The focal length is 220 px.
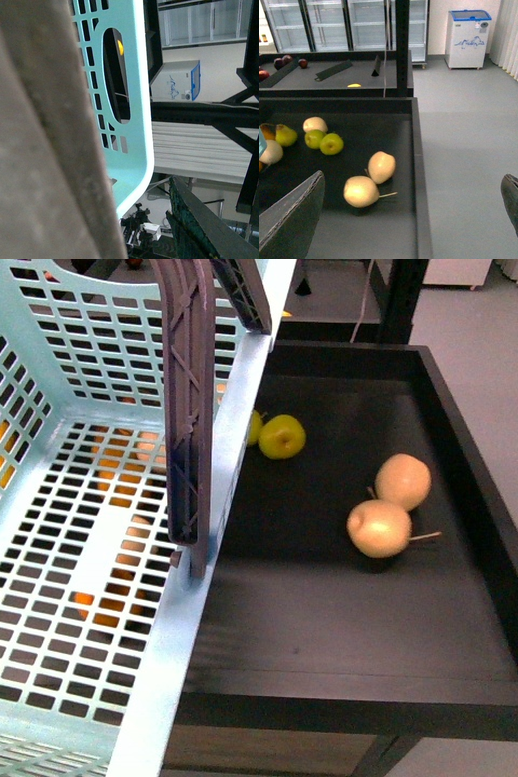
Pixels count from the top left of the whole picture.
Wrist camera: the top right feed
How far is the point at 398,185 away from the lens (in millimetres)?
631

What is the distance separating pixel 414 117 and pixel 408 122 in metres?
0.095

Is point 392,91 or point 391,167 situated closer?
point 391,167

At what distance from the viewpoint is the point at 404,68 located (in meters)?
0.850

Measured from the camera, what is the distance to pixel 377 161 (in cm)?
60.5

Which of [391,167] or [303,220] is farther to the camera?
[391,167]

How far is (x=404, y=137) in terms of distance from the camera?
0.821m

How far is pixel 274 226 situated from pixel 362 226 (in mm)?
500

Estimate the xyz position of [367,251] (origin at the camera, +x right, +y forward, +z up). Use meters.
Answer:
(-0.047, 0.467, -0.268)

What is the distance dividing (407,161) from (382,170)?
0.143m

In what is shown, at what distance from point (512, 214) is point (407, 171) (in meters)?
0.591

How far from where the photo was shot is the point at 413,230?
499mm

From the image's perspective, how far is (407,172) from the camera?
0.670 m

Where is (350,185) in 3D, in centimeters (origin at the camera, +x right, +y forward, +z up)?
(-9.4, 53.5, -14.0)

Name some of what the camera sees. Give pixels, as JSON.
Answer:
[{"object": "white freezer", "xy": [467, 37]}]

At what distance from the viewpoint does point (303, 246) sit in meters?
0.082

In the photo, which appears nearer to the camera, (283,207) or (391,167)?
(283,207)

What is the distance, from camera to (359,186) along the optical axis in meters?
0.530
